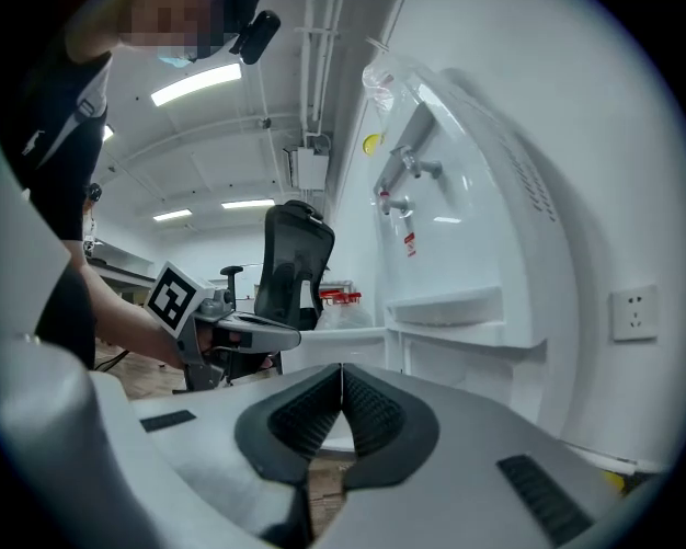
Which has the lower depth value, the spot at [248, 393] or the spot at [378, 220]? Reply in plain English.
It looks like the spot at [248, 393] is nearer.

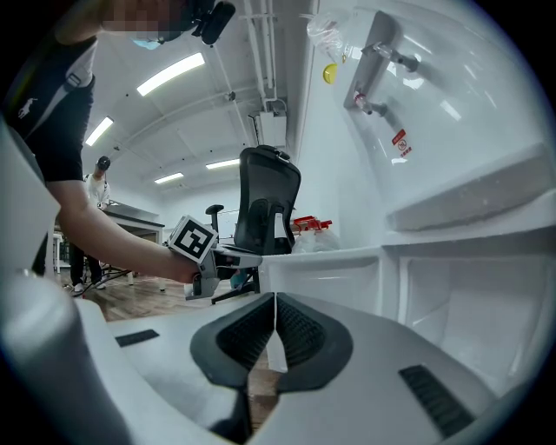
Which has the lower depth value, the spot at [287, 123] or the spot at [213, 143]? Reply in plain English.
It looks like the spot at [287, 123] is nearer.

